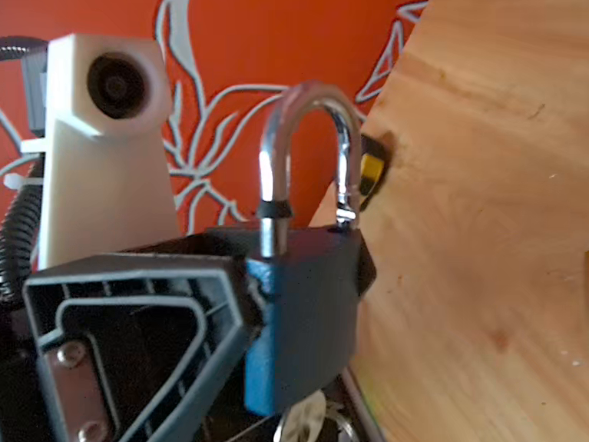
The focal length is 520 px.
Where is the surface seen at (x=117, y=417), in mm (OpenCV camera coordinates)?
(-45, 49, 157)

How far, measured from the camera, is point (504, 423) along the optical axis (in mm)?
299

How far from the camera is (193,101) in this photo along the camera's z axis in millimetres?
625

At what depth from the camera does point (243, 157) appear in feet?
2.175

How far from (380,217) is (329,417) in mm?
179

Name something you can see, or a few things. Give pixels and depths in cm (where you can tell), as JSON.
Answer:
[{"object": "key", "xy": [300, 430]}, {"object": "blue padlock", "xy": [300, 307], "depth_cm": 12.6}]

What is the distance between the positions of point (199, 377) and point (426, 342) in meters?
0.290

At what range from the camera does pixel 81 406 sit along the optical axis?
0.159 m

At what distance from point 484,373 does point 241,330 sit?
0.843 feet

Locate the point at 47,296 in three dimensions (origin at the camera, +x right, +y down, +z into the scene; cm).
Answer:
(-6.7, 1.9, 16.7)

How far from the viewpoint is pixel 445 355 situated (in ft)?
1.198

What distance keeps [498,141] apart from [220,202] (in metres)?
0.382

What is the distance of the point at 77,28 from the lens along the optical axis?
0.576m

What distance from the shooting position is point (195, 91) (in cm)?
62.2

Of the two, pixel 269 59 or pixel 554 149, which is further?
pixel 269 59

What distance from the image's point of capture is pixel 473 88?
1.453ft

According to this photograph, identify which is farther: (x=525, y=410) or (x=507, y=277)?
(x=507, y=277)

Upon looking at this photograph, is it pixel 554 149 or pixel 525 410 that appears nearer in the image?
pixel 525 410
